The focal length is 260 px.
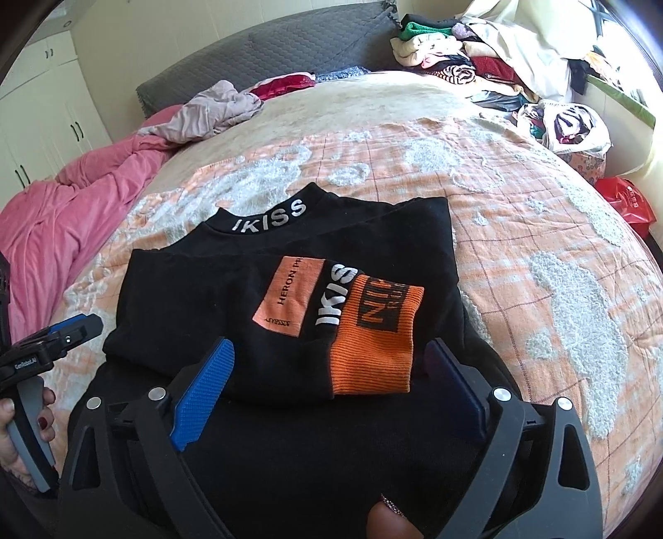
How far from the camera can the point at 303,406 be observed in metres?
0.148

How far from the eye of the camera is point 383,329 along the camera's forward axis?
16.5 cm

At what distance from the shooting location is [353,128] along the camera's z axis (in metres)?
0.496

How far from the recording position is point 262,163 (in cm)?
44.5

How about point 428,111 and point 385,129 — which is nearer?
point 385,129

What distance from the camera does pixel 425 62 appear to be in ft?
3.280

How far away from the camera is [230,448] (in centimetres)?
12.8

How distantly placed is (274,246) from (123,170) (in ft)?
2.647

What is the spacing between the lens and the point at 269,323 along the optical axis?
0.192 meters

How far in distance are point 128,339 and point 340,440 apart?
0.719ft

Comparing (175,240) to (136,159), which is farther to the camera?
(136,159)

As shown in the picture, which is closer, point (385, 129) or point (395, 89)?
point (385, 129)

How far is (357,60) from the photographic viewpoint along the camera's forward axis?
52.14 inches

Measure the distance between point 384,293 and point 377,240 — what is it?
0.062 meters

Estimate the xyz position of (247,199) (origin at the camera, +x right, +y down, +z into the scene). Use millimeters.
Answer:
(-122, -108, 356)

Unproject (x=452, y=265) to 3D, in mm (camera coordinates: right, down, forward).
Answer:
(95, -5, 180)

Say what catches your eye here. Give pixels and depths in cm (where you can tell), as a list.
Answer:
- red bag (626, 203)
- orange cuff (375, 348): 16.0 cm

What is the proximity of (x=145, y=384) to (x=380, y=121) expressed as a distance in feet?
2.057
